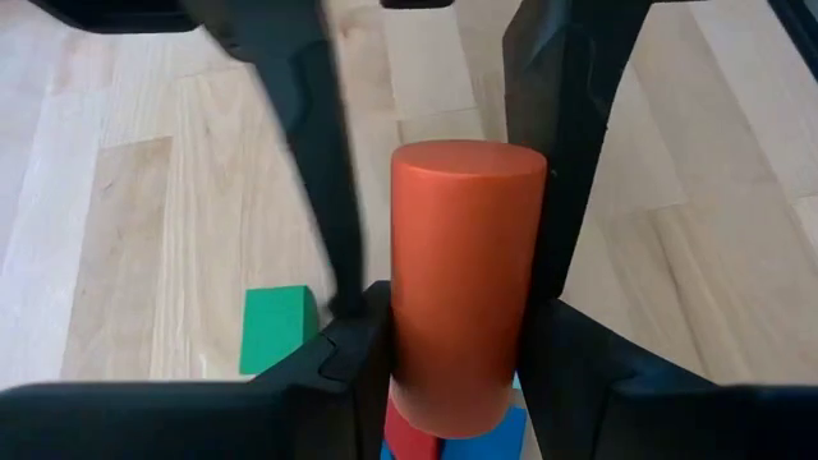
**Question:** In a horizontally flipped copy of this photo, which side of the small blue wooden block at <509, 432> would the green block at <279, 307> be on: left or right?
a. right
b. left
**Answer:** a

**Question:** With y measured downward from the top of the image, whose center has the lower y number, the small blue wooden block at <509, 432> or the green block at <279, 307>?
a. the small blue wooden block
b. the green block
**Answer:** b

**Question:** To crop away whatever lies beyond the green block at <279, 307>, on the side opposite the small blue wooden block at <509, 432>, which edge of the image would you trim, right or left?
a. left
b. right
**Answer:** a

**Question:** If a waterline drawn on the image rose steadily from its bottom edge, which of the cylinder at <467, 183> or the small blue wooden block at <509, 432> would it reach first?
a. the cylinder
b. the small blue wooden block
**Answer:** b

**Question:** Would the cylinder at <467, 183> need a longer hook than the small blue wooden block at <509, 432> to pull it in to the camera?
a. no
b. yes
**Answer:** a

